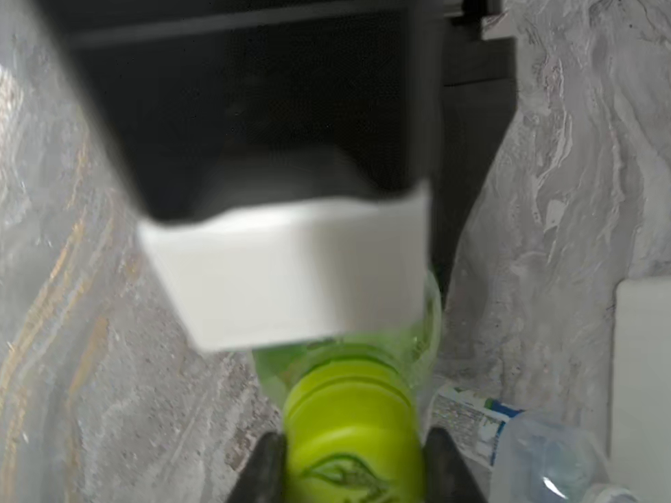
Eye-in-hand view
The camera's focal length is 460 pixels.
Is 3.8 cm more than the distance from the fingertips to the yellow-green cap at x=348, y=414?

Yes

